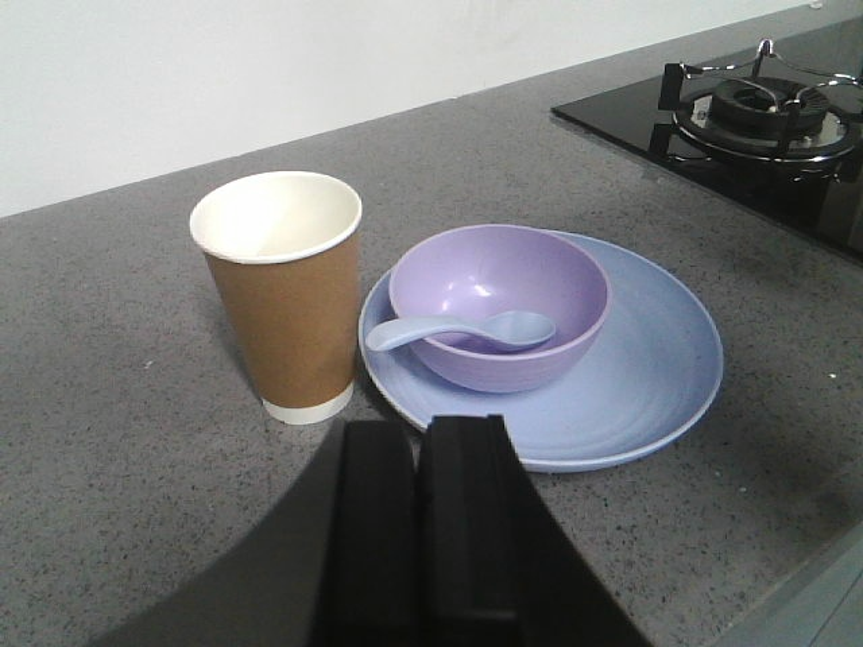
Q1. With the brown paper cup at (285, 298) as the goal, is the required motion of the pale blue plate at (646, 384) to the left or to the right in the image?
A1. left

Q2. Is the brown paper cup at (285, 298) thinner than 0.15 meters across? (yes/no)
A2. yes

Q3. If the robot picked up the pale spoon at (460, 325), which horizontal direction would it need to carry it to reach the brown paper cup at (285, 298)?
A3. left

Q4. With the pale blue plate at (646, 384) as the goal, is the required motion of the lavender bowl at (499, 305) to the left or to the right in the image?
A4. right

